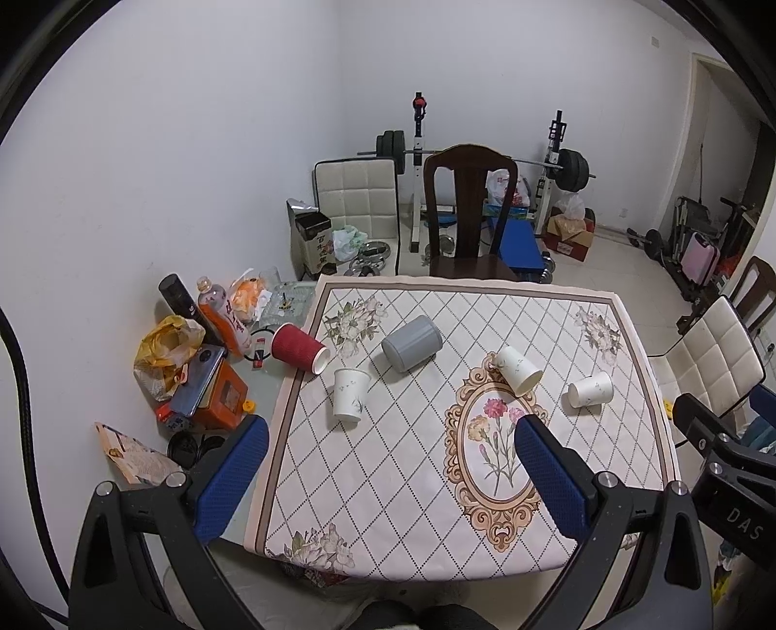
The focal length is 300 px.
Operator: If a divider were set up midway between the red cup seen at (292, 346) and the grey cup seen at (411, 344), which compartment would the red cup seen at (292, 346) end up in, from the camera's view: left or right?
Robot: left
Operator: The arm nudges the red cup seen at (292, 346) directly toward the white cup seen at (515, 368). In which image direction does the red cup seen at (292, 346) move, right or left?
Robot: right
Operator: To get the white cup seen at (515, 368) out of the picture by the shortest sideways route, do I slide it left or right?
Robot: right
